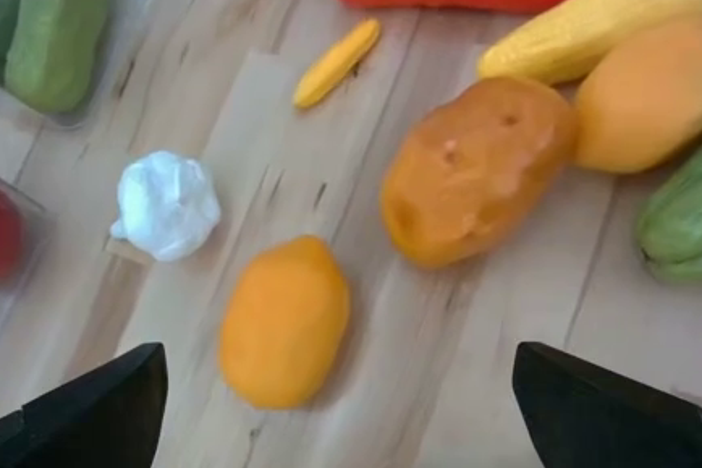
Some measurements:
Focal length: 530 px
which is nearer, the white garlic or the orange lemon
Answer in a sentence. Comparing the white garlic with the orange lemon, the nearer to the camera is the orange lemon.
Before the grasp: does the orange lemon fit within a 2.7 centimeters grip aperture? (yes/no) no
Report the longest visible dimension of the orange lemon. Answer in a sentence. The true length of the orange lemon, not its pixel size, is 8.2 centimeters.
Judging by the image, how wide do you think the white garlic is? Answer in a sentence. The white garlic has a width of 5.4 centimeters.
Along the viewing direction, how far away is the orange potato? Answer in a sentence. The orange potato has a depth from the camera of 21.2 centimeters.
